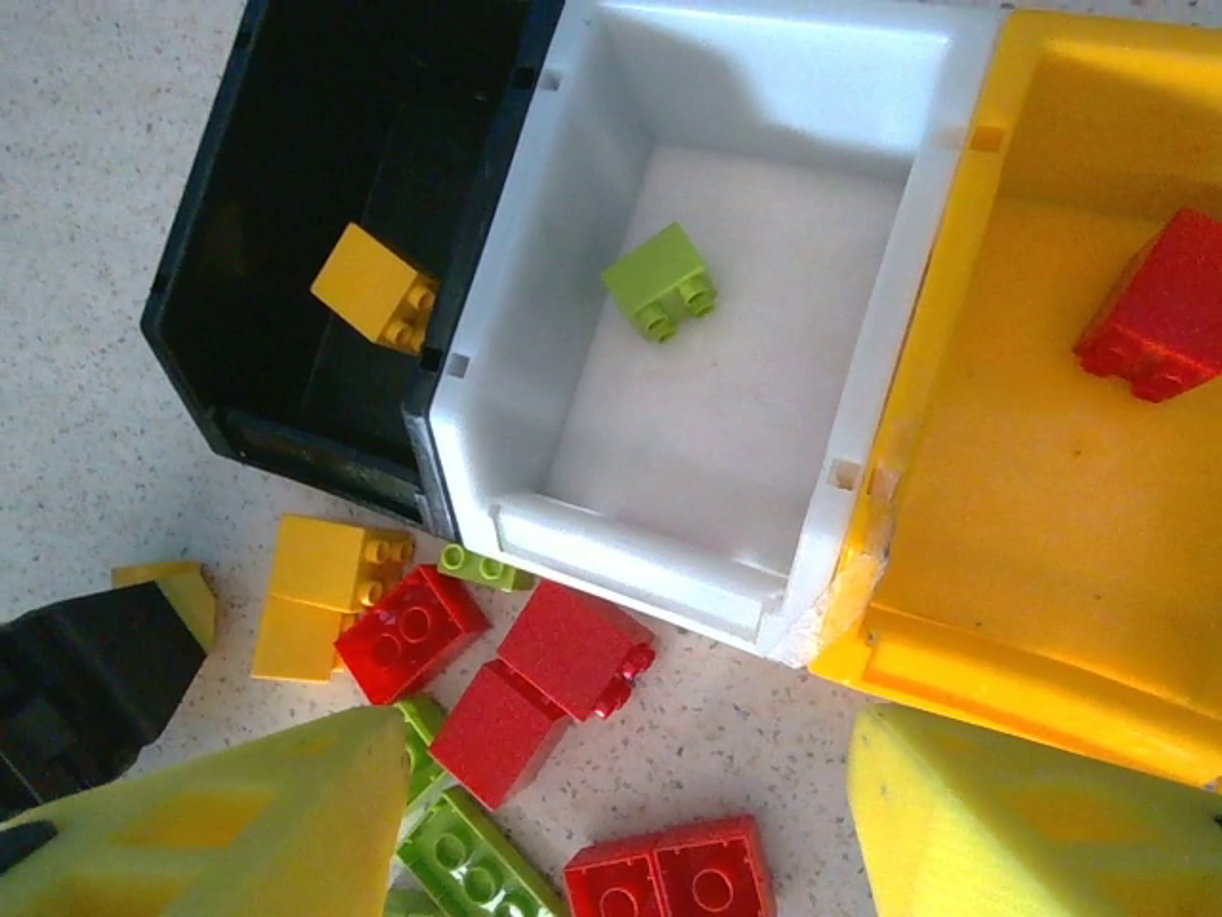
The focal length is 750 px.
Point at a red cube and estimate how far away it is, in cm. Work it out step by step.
Pixel: (426, 621)
Edges: (358, 682), (463, 587)
Size in pixels = sqrt((463 - 358)**2 + (682 - 587)**2) = 142 px
Actual size ~ 5.3 cm
Distance from the camera = focal length * actual size / size in pixels = 750 * 5.3 / 142 = 28.0 cm
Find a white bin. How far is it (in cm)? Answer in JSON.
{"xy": [676, 478], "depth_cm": 27.4}
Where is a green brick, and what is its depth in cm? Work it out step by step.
Pixel: (659, 285)
Edges: (623, 313), (702, 260)
Size in pixels = sqrt((702 - 623)**2 + (313 - 260)**2) = 95 px
Actual size ~ 3.1 cm
Distance from the camera = focal length * actual size / size in pixels = 750 * 3.1 / 95 = 24.5 cm
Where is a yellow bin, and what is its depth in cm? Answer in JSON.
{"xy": [1028, 591], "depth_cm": 23.5}
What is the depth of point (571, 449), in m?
0.287
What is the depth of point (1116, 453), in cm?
23.2
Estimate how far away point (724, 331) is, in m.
0.275
